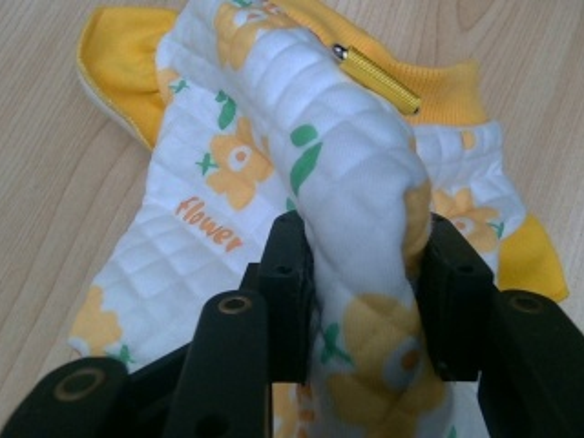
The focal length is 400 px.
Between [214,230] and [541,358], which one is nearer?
[541,358]

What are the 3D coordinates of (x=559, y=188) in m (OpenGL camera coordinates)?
(0.113, 0.013, -0.159)

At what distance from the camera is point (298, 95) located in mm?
93

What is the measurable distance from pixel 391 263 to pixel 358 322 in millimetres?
13

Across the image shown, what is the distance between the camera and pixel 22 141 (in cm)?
17.5

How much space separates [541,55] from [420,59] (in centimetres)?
5.4

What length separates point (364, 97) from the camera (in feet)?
0.292

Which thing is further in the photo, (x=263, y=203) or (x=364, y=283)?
(x=263, y=203)

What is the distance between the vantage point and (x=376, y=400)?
76mm

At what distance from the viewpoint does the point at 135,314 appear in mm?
104

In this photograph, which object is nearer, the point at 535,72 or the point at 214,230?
the point at 214,230

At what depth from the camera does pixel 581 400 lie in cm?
4.7

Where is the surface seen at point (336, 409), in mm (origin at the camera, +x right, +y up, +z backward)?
(9, -37, -77)

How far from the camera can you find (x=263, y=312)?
6.8 centimetres

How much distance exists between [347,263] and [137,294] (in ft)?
0.203

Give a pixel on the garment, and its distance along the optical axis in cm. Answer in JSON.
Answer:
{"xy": [342, 156], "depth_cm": 8.2}

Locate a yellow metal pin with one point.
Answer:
[378,81]

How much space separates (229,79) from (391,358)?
0.297ft

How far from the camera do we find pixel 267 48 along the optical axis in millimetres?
99
